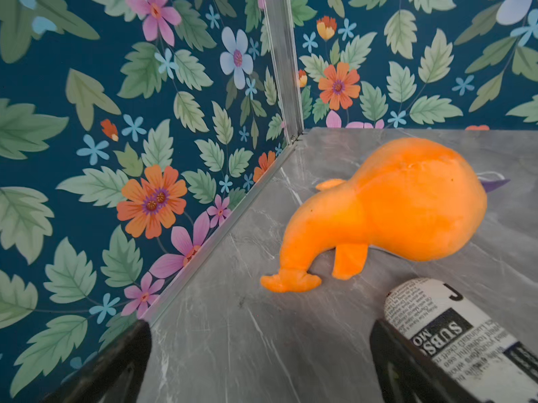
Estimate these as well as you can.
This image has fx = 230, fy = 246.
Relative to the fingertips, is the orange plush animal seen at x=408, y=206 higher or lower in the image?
In the image, the orange plush animal seen at x=408, y=206 appears higher than the fingertips.
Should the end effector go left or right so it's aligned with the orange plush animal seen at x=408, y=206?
right
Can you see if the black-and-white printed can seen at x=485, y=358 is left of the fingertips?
No
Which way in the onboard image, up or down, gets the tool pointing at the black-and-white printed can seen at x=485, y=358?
Go down to aim at the black-and-white printed can seen at x=485, y=358.
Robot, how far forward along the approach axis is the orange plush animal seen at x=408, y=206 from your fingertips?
11.3 centimeters more.
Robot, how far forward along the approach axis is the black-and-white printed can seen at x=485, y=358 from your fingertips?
Roughly 2.4 centimeters.
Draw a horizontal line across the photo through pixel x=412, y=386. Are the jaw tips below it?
No.
